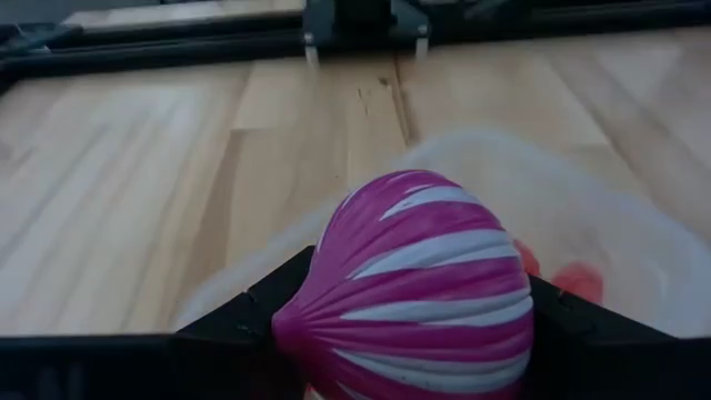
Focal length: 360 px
Given the purple-pink striped ball at pixel column 406, row 290 and point column 332, row 181, return the one farther from the camera. Reply in plain English. -> The farther one is point column 332, row 181.
Check whether the distance from the camera to point column 254, row 188 exceeds 100mm. -> yes
which one is more distant point column 392, row 319 or point column 258, row 208
Reply in plain English. -> Point column 258, row 208, it's more distant.
Which sits closer to the camera, point column 474, row 122 or point column 489, row 199, in this frame? Reply in plain English. -> Point column 489, row 199, by the look of it.
Point column 30, row 225 to the purple-pink striped ball at pixel column 406, row 290, how far? Reply in plain English. -> Somewhere around 281mm.
